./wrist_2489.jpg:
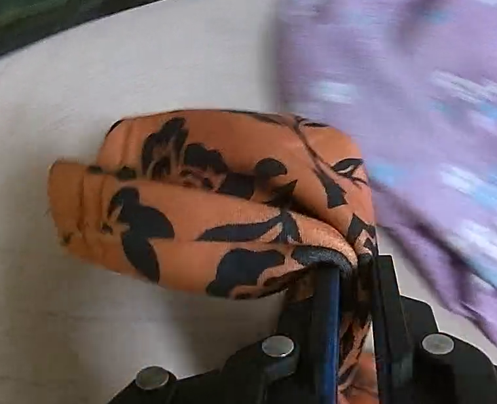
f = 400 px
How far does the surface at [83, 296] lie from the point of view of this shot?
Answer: 21.1 centimeters
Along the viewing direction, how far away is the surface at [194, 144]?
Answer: 12.6 centimeters
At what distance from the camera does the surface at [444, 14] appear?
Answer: 39.1 centimeters
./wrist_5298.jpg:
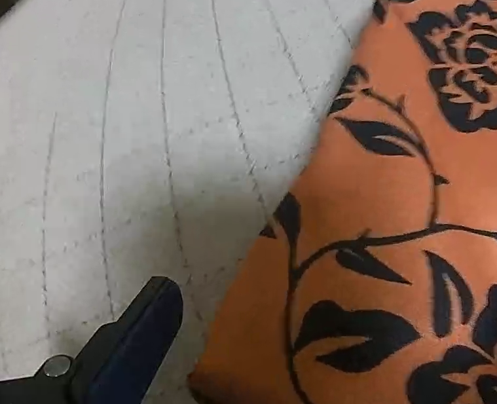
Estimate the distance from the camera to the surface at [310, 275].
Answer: 10.7 centimeters
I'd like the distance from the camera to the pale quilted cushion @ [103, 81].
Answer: 22.7 centimeters
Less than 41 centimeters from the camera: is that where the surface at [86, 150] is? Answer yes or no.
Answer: yes
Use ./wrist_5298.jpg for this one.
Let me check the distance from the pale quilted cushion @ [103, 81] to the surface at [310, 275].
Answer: 18.4 centimeters
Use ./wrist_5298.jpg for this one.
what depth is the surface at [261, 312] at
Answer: 10.6 centimeters
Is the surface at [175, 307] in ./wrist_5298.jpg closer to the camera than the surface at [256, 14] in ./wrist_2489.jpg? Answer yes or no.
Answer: yes
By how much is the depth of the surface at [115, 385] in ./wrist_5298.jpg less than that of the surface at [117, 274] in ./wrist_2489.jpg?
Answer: 14.7 centimeters
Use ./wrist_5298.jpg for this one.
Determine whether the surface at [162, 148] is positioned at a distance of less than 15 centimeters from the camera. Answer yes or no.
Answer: no
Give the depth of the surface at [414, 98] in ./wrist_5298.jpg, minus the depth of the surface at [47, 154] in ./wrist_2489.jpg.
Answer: -11.6 centimeters
